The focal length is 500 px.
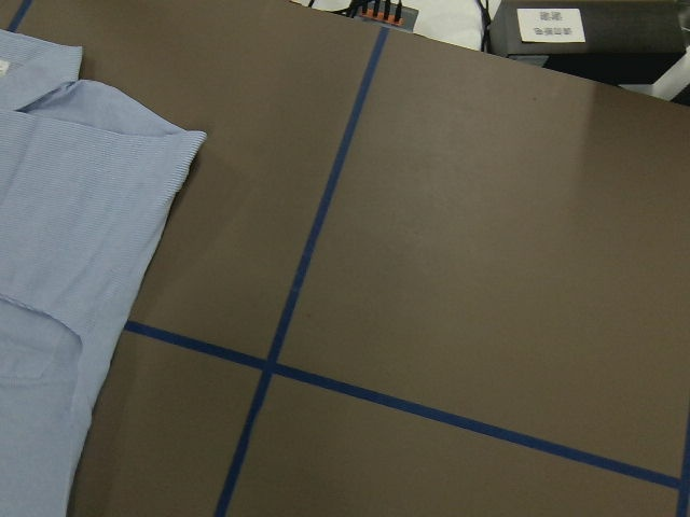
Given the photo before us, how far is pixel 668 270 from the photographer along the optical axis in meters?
0.505

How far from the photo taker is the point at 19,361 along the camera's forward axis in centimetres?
46.6

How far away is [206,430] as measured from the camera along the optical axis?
455mm

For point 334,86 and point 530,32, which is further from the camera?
point 530,32

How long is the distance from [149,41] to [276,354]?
0.379 m

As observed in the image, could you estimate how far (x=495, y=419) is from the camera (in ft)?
1.524

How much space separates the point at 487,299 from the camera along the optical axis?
49.3cm

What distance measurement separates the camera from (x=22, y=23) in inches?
22.05

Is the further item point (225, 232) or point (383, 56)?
point (383, 56)

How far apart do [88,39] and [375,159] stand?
0.351m

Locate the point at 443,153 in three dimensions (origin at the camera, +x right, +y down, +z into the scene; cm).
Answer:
(10.4, -11.1, 53.3)

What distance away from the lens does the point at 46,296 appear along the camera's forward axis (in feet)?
1.573

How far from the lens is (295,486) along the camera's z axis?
0.445 metres

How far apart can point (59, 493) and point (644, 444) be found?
0.531m

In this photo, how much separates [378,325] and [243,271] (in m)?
0.144

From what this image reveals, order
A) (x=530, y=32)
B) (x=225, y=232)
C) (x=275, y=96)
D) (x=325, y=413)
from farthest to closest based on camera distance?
(x=530, y=32), (x=275, y=96), (x=225, y=232), (x=325, y=413)

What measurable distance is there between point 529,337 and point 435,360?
9.6 centimetres

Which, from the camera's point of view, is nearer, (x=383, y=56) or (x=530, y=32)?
(x=383, y=56)

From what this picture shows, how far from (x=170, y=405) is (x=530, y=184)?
421mm

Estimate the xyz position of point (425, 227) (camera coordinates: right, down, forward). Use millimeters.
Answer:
(81, -30, 511)

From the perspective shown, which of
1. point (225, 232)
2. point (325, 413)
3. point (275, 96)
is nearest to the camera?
point (325, 413)

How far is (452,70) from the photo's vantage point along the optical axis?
1.833 ft

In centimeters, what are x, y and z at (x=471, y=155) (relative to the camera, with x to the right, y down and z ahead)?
(13.4, -10.8, 53.3)
